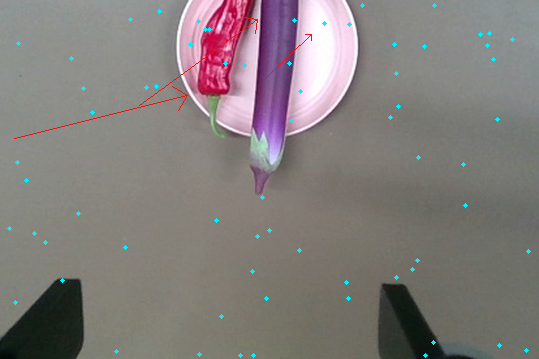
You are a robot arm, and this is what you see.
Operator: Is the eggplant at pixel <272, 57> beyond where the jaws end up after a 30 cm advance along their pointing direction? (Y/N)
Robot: Y.
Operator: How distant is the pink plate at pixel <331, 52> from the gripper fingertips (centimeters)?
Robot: 43.2 cm.
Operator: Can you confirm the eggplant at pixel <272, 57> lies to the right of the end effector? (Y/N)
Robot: Y.
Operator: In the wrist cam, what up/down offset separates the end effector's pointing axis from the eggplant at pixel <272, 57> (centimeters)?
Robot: Up by 9.8 cm.
